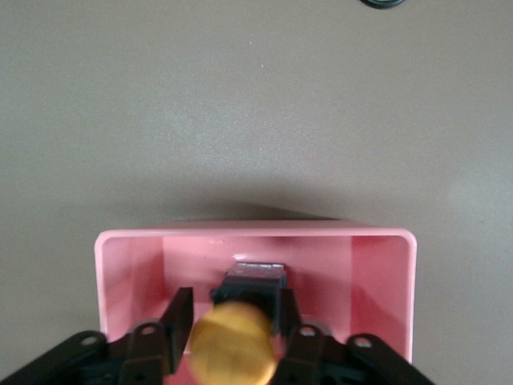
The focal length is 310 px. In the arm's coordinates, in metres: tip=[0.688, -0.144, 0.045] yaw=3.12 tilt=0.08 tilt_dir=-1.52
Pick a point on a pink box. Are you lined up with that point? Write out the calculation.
Pink box: at (351, 270)
Going straight down, the gripper lands at: (238, 306)
Error right in the image ≈ 0.073 m
Error up in the image ≈ 0.006 m
Image right, in the arm's axes = (cos(yaw), sin(yaw)) = (cos(3.12), sin(3.12)) = (-1.000, 0.022)
Image up, in the arm's axes = (-sin(yaw), cos(yaw)) = (-0.022, -1.000)
Move = error right · image right + error up · image up = 0.073 · (-1.000, 0.022) + 0.006 · (-0.022, -1.000) = (-0.073, -0.004) m
Target = tip + move = (0.688, -0.144) + (-0.073, -0.004) = (0.615, -0.148) m
Length of the move = √((-0.073)² + (-0.004)²) = 0.073 m
Lined up (within 0.02 m)? 0.073 ≥ 0.02, so no
